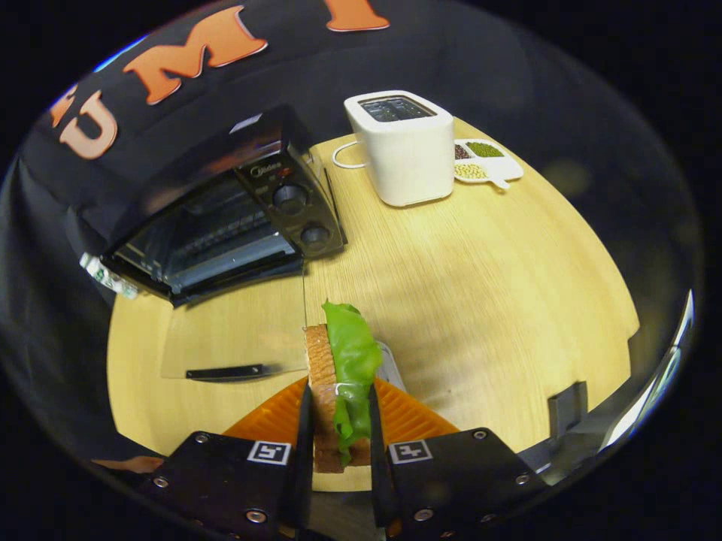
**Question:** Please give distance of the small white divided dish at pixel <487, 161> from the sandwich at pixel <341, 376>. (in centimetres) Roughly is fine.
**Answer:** The real-world distance between the small white divided dish at pixel <487, 161> and the sandwich at pixel <341, 376> is approximately 43 cm.

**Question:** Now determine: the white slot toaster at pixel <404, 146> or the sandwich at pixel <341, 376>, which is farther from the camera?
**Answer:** Of the white slot toaster at pixel <404, 146> and the sandwich at pixel <341, 376>, the one sitting further away is the white slot toaster.

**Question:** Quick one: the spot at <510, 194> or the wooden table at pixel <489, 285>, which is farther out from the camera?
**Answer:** Of the wooden table at pixel <489, 285> and the spot at <510, 194>, the camera is farther from the spot at <510, 194>.

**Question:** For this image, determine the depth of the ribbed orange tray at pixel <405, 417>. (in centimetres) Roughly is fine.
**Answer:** The scene depth at the ribbed orange tray at pixel <405, 417> is 9 cm.

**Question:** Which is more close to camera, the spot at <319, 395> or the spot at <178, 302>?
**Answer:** Comparing the spot at <319, 395> and the spot at <178, 302>, the smaller distance from the camera belongs to the spot at <319, 395>.

